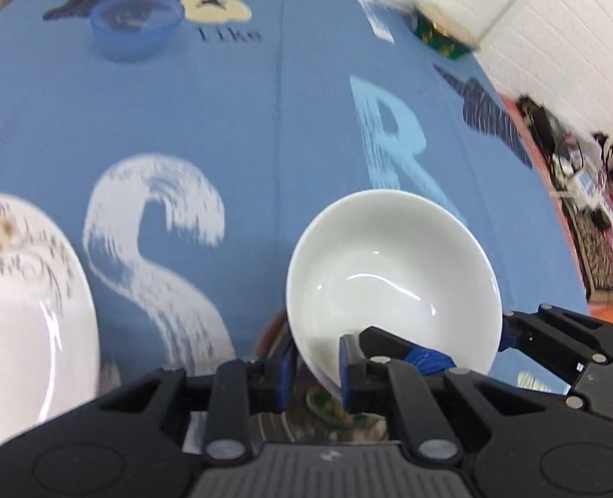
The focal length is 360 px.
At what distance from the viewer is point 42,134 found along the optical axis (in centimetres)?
23.4

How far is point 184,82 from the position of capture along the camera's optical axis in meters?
0.316

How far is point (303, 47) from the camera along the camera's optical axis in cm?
42.0

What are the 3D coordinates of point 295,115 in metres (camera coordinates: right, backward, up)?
(-0.012, -0.347, 0.134)

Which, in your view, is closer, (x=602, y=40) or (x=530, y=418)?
(x=530, y=418)

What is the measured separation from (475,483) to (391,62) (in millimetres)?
562

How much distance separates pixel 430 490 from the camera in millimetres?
46

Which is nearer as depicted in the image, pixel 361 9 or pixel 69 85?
pixel 69 85

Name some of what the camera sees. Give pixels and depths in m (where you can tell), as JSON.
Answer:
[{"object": "empty blue plastic bowl", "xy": [135, 25]}, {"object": "white bowl", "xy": [393, 279], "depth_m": 0.182}, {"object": "steel bowl", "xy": [322, 406], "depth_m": 0.201}, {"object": "green patterned bowl", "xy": [441, 37], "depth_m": 0.571}, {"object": "blue tablecloth", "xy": [234, 127], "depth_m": 0.309}]

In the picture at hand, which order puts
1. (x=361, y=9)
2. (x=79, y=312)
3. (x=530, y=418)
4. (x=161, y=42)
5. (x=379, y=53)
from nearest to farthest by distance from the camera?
(x=530, y=418) < (x=79, y=312) < (x=161, y=42) < (x=379, y=53) < (x=361, y=9)

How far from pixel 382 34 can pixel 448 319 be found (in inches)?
21.87

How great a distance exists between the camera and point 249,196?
0.281m

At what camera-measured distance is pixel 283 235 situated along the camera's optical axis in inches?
10.83

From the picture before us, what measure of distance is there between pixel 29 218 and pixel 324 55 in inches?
15.62

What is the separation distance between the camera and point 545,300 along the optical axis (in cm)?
36.3

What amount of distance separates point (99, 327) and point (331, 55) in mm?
419

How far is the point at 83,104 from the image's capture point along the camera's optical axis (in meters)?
0.262

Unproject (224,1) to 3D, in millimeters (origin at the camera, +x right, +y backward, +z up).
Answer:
(-125, -424, 354)
